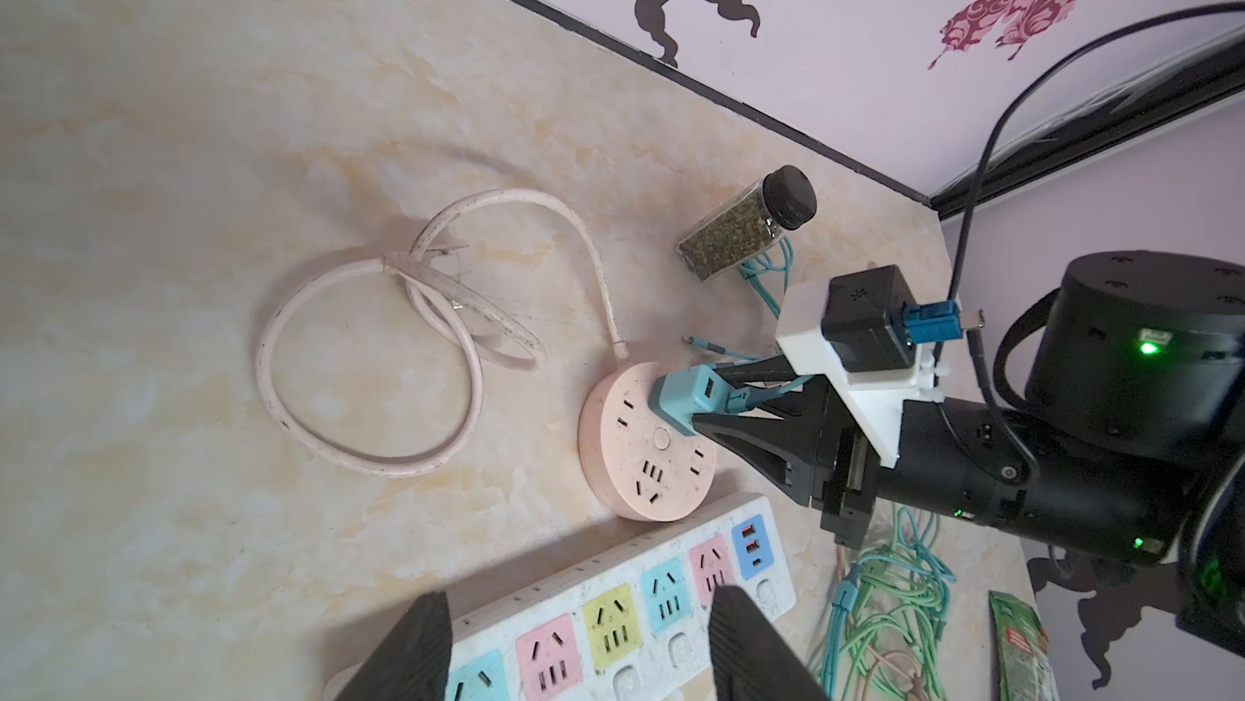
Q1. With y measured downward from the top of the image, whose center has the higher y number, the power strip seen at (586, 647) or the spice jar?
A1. the power strip

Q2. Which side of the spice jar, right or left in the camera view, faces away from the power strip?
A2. right

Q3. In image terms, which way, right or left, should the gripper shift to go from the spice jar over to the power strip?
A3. left

